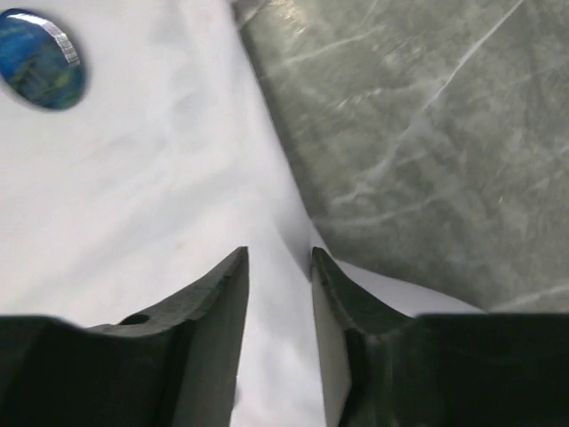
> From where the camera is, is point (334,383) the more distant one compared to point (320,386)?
no
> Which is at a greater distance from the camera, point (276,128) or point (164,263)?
point (164,263)
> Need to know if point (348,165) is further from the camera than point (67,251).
no
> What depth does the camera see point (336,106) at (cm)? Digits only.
16.0
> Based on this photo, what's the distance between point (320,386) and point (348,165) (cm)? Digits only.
14.8
